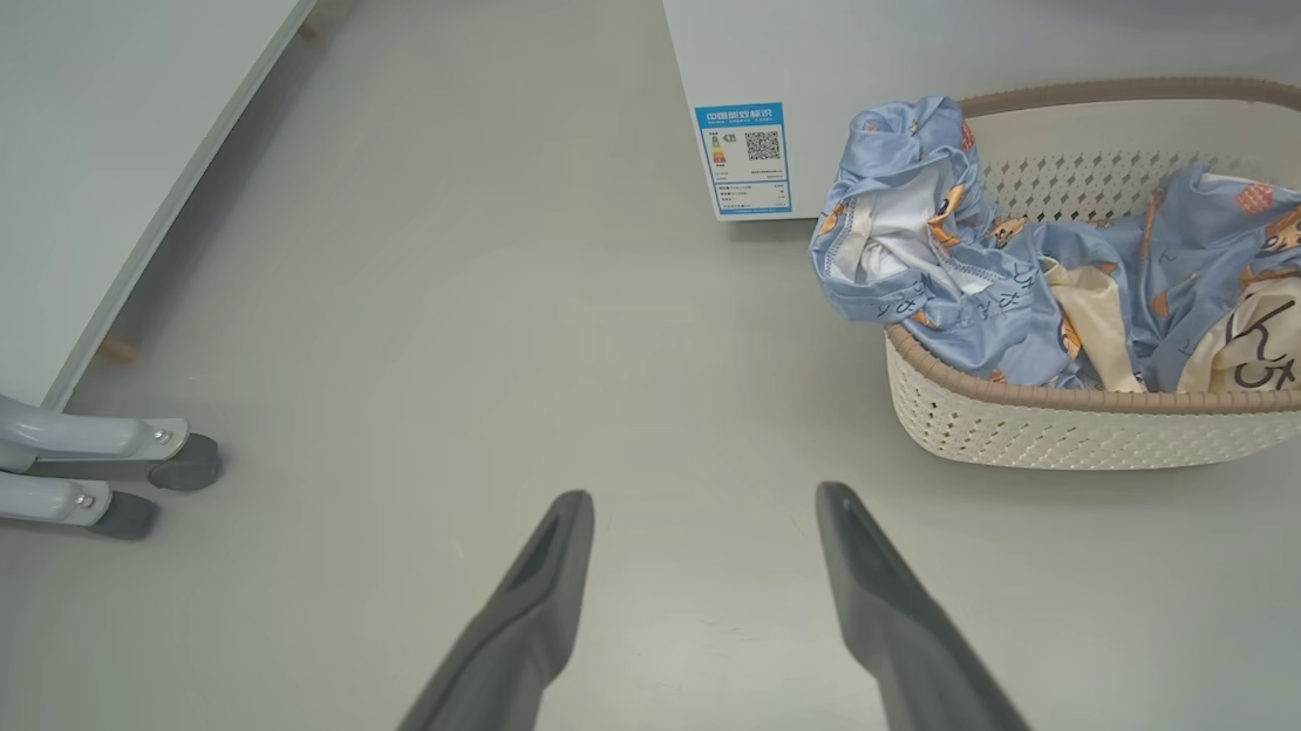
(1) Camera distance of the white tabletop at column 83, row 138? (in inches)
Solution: 22.7 in
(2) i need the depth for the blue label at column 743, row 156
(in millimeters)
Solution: 464 mm
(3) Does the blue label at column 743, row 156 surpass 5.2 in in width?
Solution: no
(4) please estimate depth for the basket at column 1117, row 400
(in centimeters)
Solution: 27.4 cm
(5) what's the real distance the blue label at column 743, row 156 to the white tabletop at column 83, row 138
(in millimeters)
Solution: 712 mm
